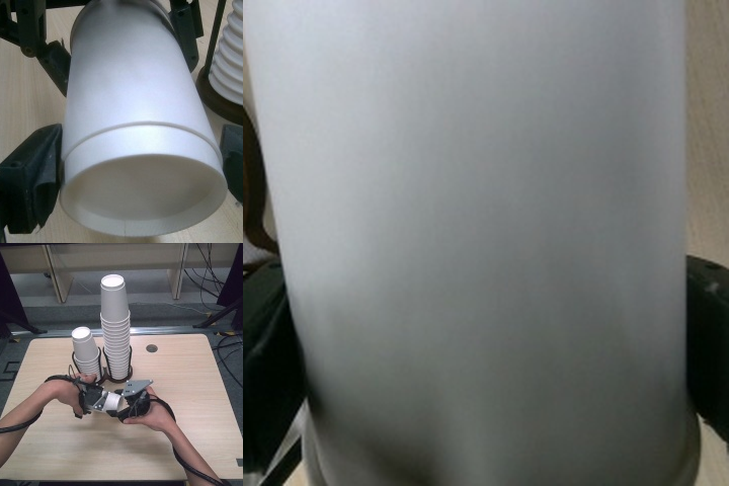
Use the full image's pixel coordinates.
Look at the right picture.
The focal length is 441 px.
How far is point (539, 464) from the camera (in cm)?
6.3
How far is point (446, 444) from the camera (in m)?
0.062
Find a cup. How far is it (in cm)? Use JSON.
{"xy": [479, 234], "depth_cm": 5.5}
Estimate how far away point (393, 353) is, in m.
0.061
